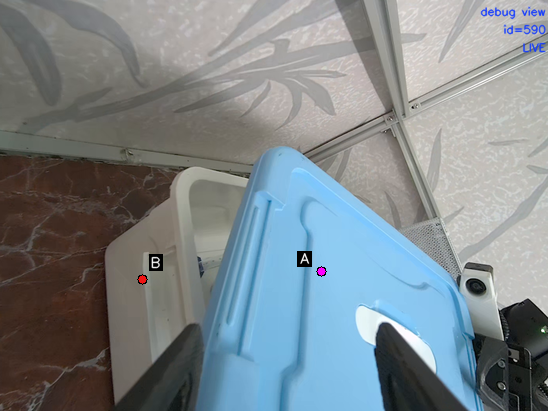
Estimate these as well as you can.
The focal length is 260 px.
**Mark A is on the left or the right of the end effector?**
I'm going with right.

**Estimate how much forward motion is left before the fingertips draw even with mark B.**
Around 9.1 cm to go.

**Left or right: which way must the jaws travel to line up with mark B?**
Left for mark B.

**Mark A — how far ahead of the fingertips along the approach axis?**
Around 8.2 cm forward.

